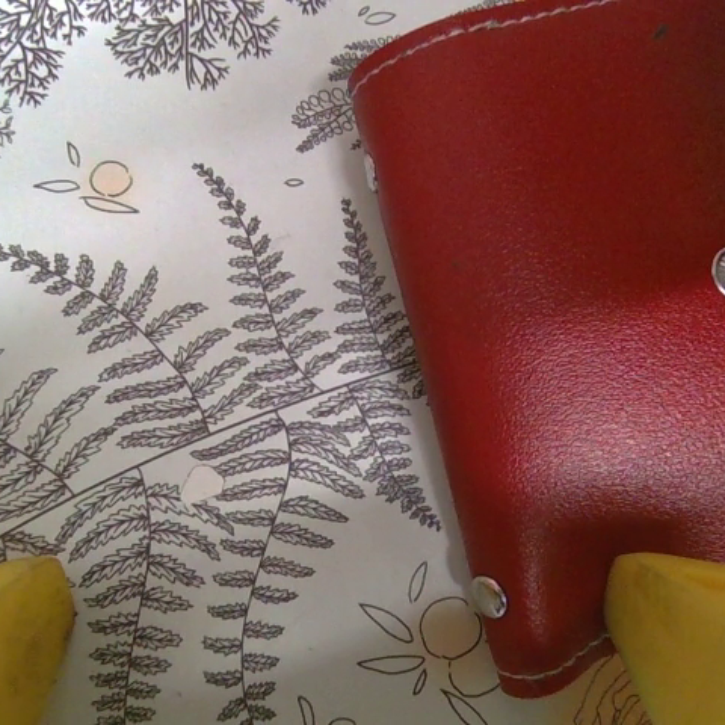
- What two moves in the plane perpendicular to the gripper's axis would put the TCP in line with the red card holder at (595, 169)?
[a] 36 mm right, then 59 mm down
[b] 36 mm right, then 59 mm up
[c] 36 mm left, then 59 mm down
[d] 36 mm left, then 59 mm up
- [b] 36 mm right, then 59 mm up
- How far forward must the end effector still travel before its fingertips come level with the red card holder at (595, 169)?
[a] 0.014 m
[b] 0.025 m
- [b] 0.025 m
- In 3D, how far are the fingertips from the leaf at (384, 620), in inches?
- 0.4 in
